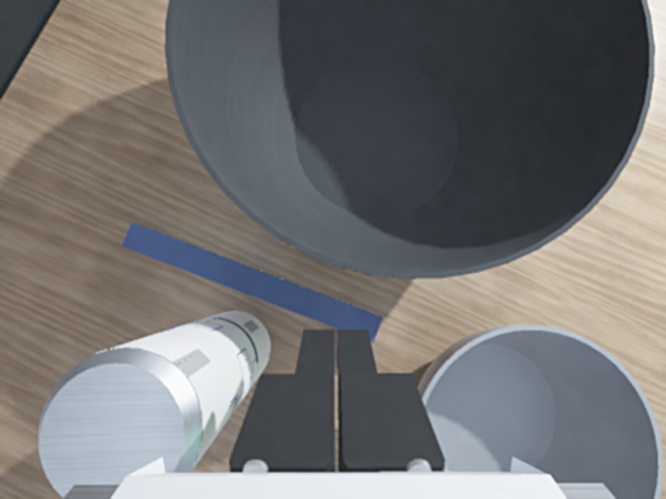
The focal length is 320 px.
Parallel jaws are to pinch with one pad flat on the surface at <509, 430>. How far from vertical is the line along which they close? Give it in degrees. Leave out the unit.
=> 0
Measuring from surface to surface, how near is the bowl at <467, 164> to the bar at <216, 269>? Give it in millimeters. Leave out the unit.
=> 46
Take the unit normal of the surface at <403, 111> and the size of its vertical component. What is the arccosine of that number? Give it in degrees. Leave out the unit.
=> 0
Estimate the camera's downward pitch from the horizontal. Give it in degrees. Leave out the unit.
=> 85
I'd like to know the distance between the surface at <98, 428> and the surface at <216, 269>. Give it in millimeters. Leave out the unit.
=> 140
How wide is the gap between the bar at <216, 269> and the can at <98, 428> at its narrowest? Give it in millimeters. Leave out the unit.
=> 12
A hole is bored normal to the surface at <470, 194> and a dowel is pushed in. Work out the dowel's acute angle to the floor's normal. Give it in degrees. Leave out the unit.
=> 51
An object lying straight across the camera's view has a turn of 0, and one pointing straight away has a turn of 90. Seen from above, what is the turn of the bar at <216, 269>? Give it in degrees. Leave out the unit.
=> 21
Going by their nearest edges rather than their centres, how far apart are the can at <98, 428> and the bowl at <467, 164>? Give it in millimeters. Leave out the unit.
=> 55
